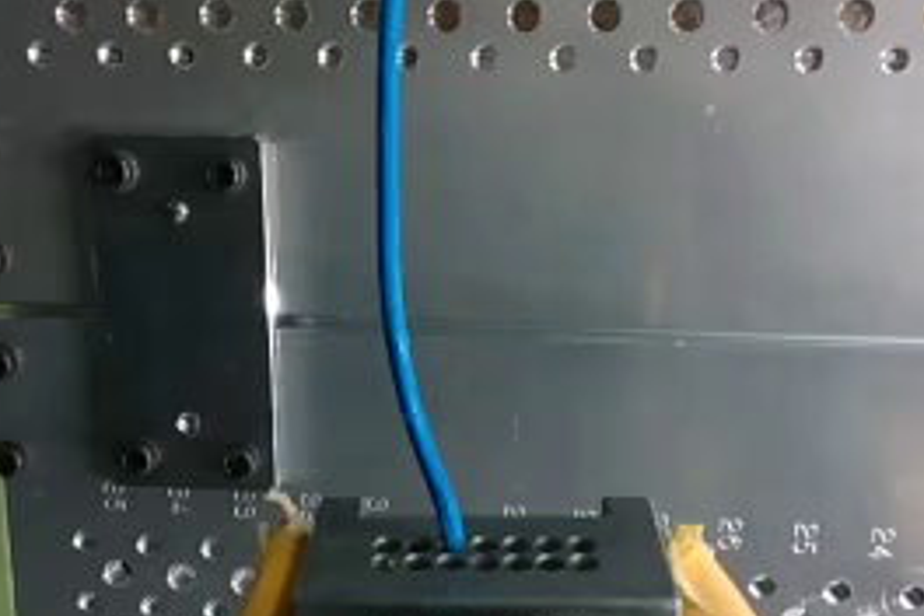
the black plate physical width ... 49 millimetres
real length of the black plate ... 97 millimetres
